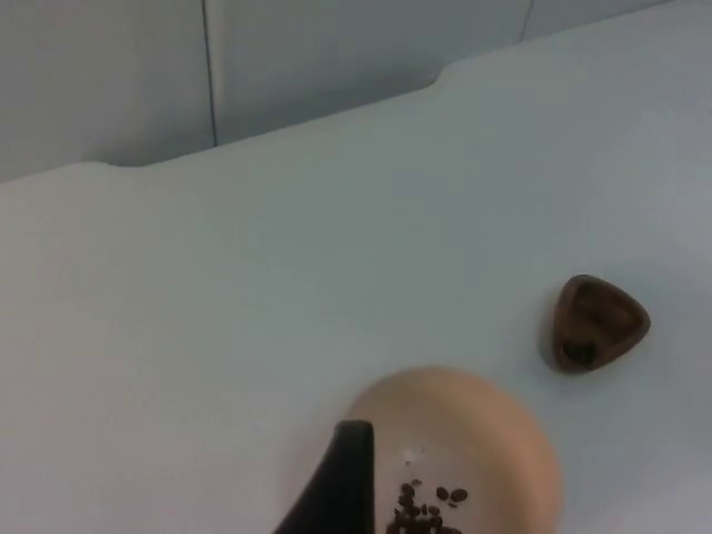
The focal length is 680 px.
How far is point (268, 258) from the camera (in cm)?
59.8
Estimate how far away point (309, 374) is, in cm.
53.4
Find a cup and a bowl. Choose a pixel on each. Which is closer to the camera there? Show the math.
Cup: pixel (595, 323), depth ≈ 58.8 cm
Bowl: pixel (501, 435), depth ≈ 47.5 cm
Compare the depths: 47.5 < 58.8
Closer to the camera: bowl
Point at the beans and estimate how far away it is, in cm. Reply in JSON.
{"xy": [423, 513], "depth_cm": 47.4}
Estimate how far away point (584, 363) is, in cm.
54.7
